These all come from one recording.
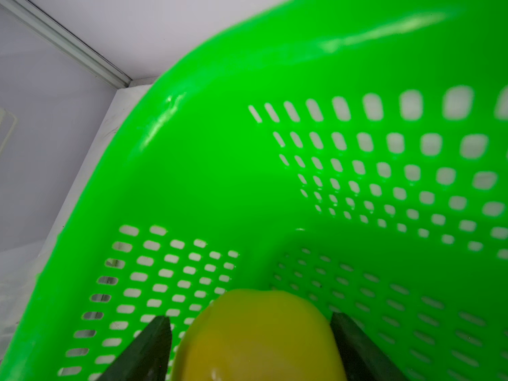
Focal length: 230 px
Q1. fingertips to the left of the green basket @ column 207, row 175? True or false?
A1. False.

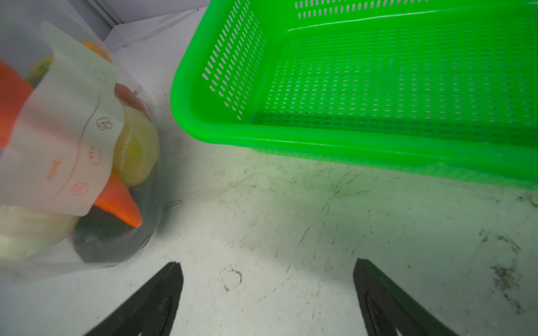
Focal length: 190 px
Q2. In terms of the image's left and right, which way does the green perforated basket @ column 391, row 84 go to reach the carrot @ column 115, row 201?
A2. Left.

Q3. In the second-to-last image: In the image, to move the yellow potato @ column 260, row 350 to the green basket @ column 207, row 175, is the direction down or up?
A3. Up.

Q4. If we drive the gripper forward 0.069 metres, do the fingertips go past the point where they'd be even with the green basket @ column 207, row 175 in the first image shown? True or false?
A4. True.

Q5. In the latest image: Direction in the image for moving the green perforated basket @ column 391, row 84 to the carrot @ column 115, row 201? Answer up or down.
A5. Down.

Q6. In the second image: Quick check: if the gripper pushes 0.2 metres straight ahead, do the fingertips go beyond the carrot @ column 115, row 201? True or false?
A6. True.

